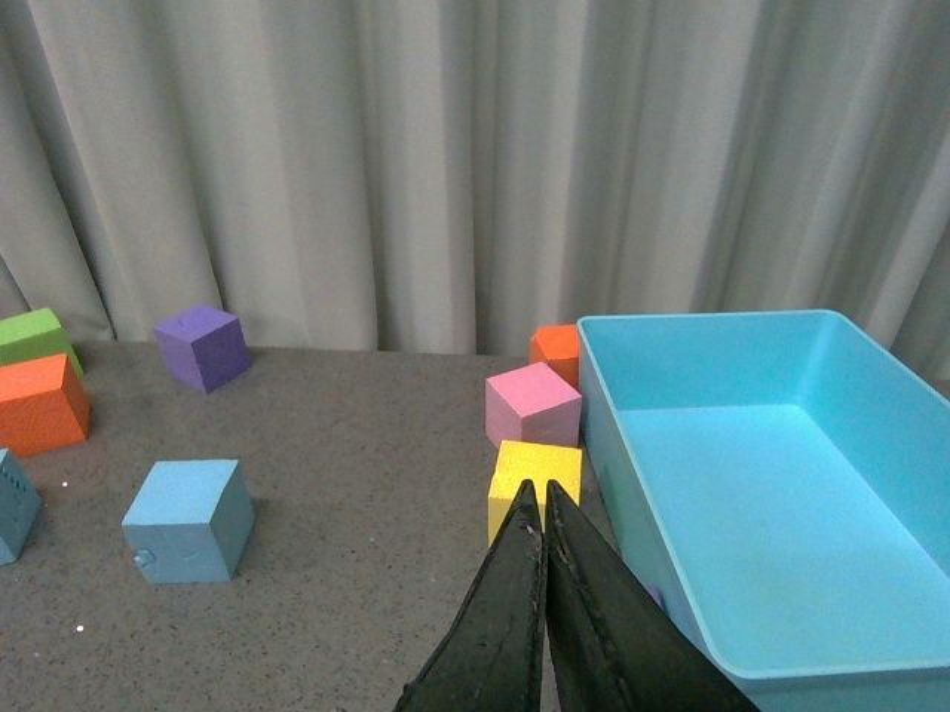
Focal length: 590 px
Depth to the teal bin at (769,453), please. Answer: 0.518 m
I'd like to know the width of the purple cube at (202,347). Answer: 0.083 m
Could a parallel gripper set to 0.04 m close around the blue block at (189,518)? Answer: no
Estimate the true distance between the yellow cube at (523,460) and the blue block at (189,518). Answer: 0.223 m
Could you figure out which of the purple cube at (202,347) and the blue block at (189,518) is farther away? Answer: the purple cube
